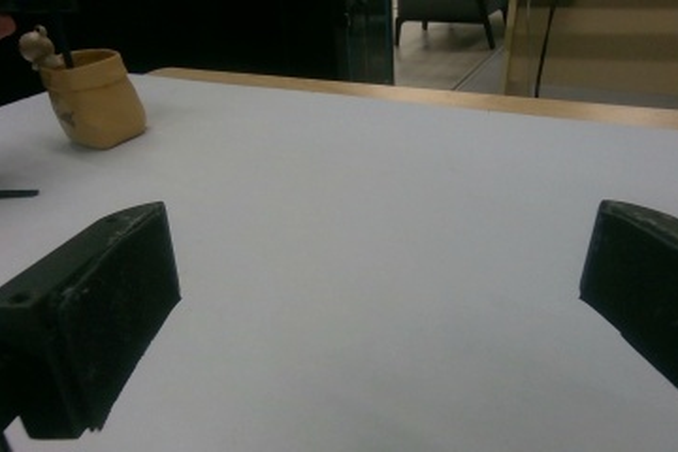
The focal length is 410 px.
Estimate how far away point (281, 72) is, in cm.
148.8
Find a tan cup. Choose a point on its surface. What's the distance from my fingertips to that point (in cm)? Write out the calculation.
Where the fingertips would meet: at (382, 249), depth ≈ 11.2 cm
Tan cup: at (98, 110), depth ≈ 37.6 cm
Ahead = object depth - fingertip depth = 37.6 - 11.2 = 26.4 cm
Right of the fingertips ≈ -24.1 cm
Down from the fingertips ≈ -11.3 cm
Distance = sqrt(ahead^2 + right^2 + down^2) = sqrt(26.4^2 + (-24.1)^2 + (-11.3)^2) = 37.5 cm
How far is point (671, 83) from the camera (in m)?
1.248
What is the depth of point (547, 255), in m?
0.220
